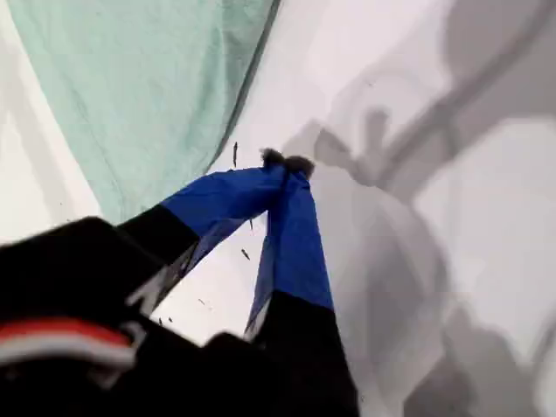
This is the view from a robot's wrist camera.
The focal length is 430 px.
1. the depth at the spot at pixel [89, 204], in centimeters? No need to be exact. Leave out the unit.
33
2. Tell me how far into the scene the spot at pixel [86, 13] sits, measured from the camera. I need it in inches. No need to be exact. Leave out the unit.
11
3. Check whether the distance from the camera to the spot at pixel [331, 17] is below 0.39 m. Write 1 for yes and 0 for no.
1
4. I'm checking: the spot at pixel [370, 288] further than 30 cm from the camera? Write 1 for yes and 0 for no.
0
